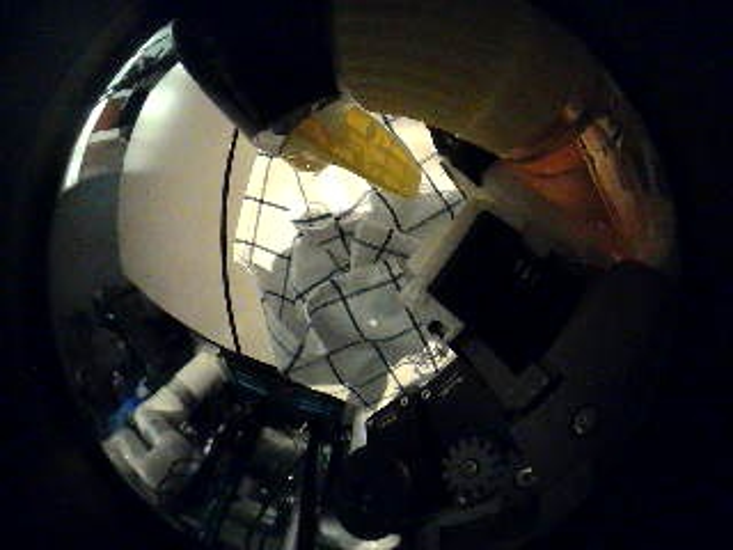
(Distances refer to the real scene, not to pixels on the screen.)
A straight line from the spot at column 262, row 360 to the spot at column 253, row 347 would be 3 centimeters long.
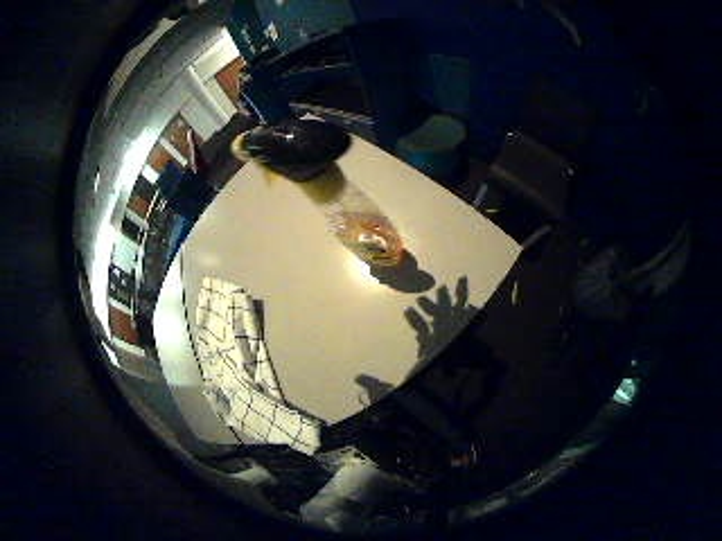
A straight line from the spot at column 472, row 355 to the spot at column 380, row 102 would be 171 centimeters long.
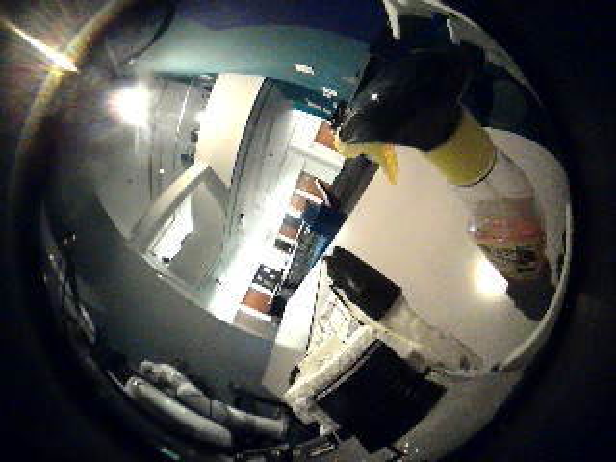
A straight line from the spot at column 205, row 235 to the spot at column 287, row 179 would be 358 centimeters long.
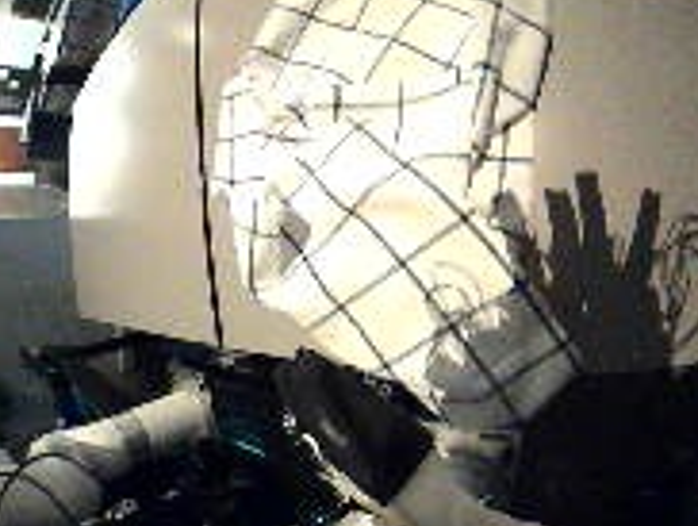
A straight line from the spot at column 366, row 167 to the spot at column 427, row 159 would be 5 centimeters long.
